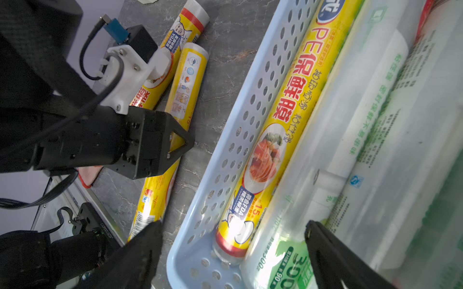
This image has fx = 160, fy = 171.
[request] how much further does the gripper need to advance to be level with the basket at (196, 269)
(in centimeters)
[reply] 2.1 centimeters
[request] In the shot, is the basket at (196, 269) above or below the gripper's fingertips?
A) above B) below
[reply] B
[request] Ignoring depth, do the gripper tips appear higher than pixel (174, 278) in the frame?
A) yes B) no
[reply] A
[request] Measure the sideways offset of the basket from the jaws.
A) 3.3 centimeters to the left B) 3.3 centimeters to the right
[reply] A
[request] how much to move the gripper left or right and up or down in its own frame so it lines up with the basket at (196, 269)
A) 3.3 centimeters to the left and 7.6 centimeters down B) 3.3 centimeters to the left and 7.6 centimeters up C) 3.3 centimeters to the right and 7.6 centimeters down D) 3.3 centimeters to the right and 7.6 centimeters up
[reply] A
